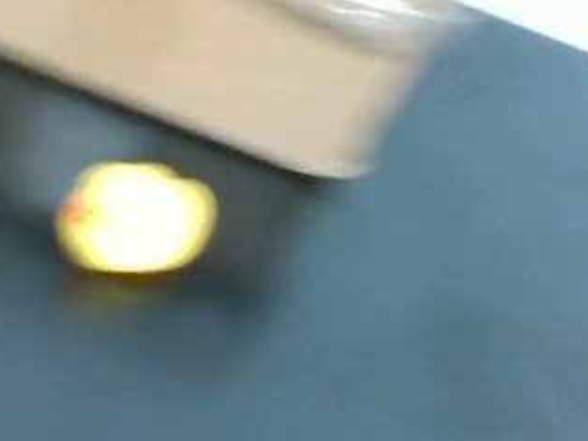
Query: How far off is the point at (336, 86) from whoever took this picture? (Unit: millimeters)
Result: 500 mm
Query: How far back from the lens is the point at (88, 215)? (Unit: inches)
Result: 18.1 in
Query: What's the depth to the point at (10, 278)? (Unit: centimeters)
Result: 45.0 cm
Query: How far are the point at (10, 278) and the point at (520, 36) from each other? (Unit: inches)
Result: 14.3 in
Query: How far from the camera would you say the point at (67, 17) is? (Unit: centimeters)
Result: 50.6 cm
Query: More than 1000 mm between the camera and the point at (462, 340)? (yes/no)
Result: no
